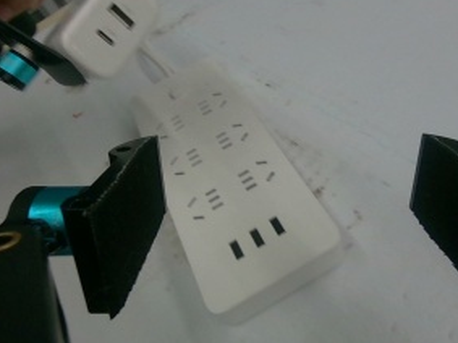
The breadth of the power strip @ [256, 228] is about 8.4 centimetres.
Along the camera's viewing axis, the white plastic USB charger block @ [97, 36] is 15.4 centimetres out.
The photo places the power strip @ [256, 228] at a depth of 21.1 centimetres.
